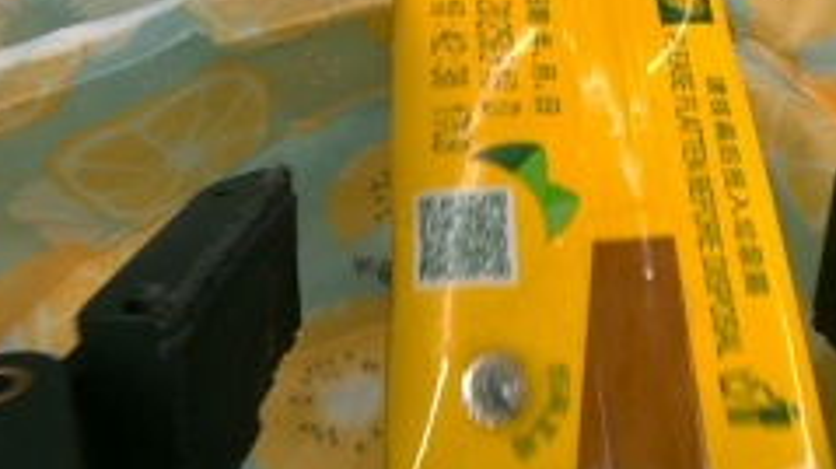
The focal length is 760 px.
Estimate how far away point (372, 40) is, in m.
0.16
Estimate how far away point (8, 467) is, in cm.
5.3
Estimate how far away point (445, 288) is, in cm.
7.2
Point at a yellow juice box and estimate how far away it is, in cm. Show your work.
Position in the image: (603, 397)
Endpoints: (397, 247), (778, 238)
Apparent span = √((778 − 397)² + (247 − 238)²) = 381 px
Actual span ≈ 3.7 cm
Distance = focal length × actual span ÷ apparent span = 760 × 3.7 ÷ 381 = 7.4 cm
